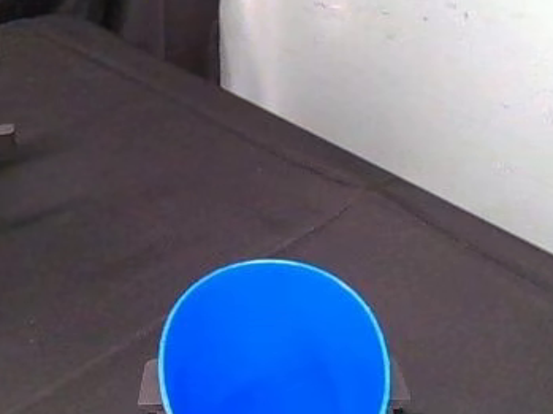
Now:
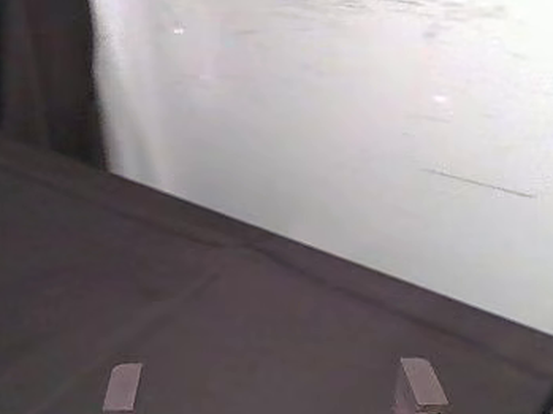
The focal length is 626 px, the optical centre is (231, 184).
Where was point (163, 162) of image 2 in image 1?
[278, 91]
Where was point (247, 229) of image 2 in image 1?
[377, 171]
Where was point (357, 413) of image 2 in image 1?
[489, 383]
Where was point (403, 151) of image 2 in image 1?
[547, 111]
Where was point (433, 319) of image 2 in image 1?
out of view
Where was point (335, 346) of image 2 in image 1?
[467, 309]
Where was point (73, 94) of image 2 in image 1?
[198, 9]
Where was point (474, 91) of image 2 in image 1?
out of view
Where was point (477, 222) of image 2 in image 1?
out of view
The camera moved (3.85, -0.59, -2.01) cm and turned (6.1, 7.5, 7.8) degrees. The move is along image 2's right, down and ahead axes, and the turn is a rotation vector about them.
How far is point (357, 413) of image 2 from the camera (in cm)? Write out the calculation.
Same point in image 1: (489, 383)
Lens distortion: small
Without the rotation = (489, 383) rotated by (-6.1, -7.5, -7.8) degrees = (434, 416)
Parallax in x = 434 - 357 = 77 px
Pixels from centre = 434 - 231 = 203 px
Depth = (focal length * move right - pixels from centre * move ahead) / parallax = (626 * 3.85 - 203 * (-2.01)) / 77 = (2410.1 - (-408.03)) / 77 = 2818.13 / 77 = 36.6 cm
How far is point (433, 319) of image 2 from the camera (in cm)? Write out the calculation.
Same point in image 1: out of view, so can't triangulate
Depth ~ 42.8 cm
